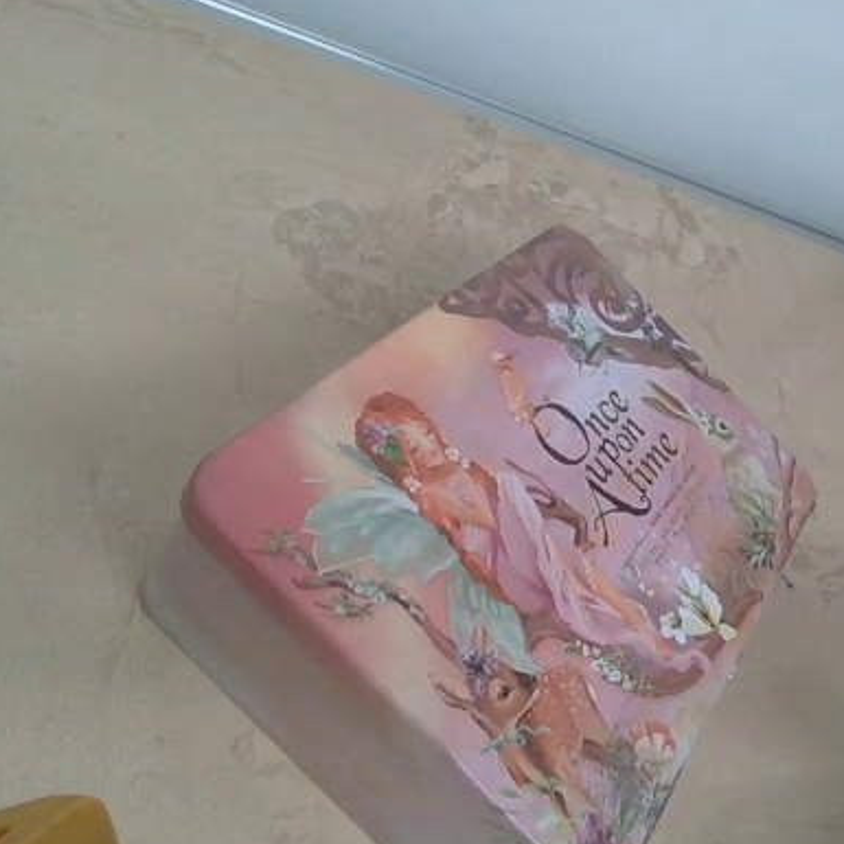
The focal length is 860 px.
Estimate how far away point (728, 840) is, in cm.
39.8
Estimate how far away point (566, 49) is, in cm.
63.8
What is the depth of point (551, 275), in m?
0.38
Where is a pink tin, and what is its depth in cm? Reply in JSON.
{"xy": [478, 573], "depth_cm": 28.1}
